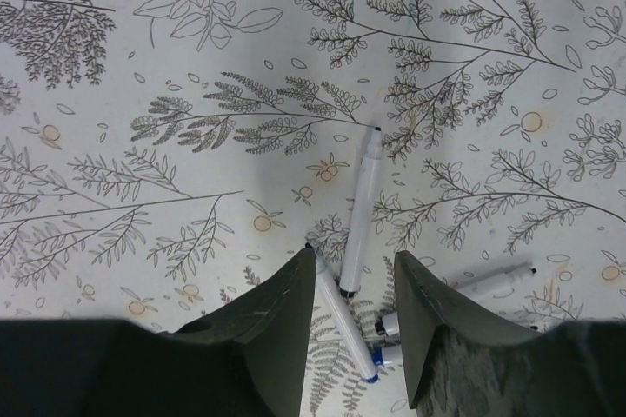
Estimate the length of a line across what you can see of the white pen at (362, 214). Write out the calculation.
Actual size ≈ 8.4 cm
Endpoints: (347, 297), (378, 127)
Size in pixels = √((378 - 347)² + (297 - 127)²) = 173 px
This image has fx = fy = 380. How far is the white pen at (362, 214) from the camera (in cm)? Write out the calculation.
Distance = focal length · actual size / size in pixels = 380 · 8.4 / 173 = 18.5 cm
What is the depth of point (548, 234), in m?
0.184
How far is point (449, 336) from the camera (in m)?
0.066
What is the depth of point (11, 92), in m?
0.171
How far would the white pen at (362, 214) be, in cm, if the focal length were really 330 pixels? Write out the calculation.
Distance = focal length · actual size / size in pixels = 330 · 8.4 / 173 = 16.0 cm
